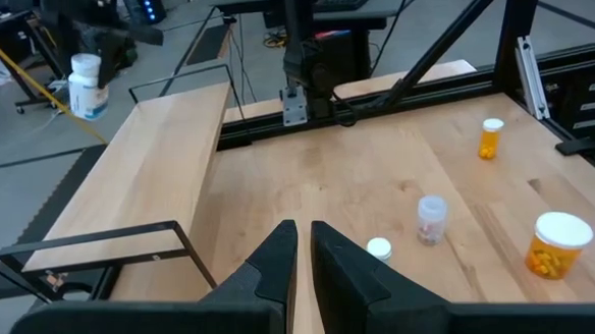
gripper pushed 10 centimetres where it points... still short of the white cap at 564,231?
yes
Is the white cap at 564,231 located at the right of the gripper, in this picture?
yes
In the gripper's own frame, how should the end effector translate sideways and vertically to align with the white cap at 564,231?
28.7 centimetres to the right and 10.4 centimetres down
